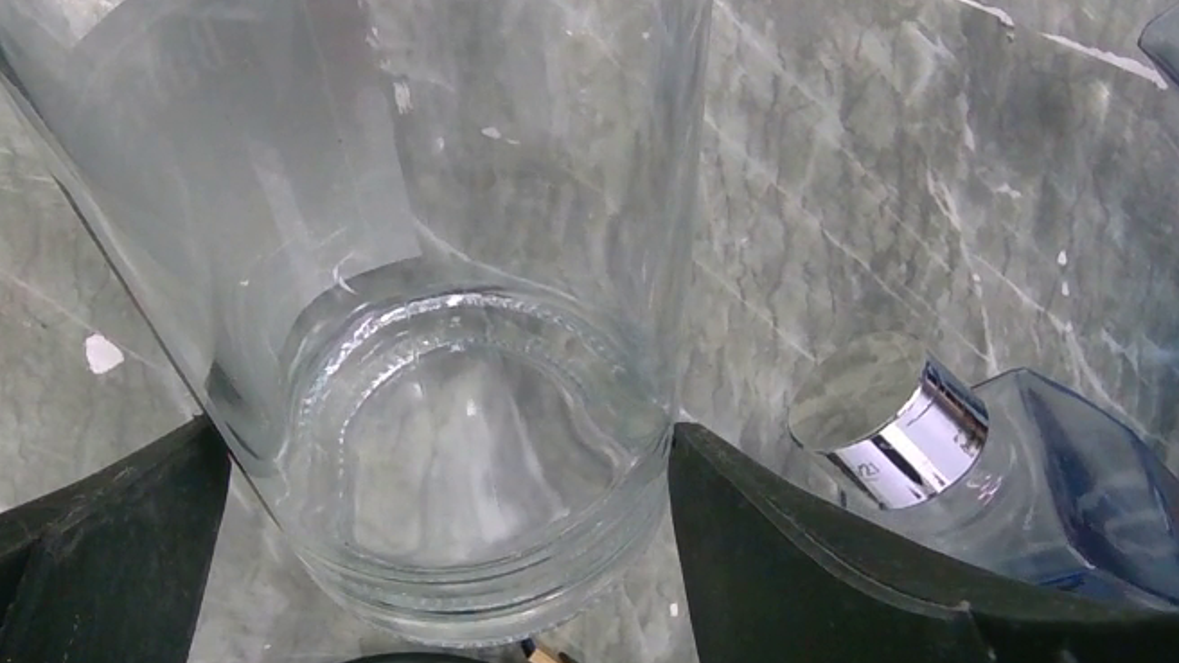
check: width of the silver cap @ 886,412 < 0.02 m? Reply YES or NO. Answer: NO
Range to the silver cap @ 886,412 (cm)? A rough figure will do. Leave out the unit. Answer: 16
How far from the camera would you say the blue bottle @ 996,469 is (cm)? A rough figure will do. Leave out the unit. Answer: 16
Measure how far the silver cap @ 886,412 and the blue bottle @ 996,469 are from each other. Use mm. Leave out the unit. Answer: 29
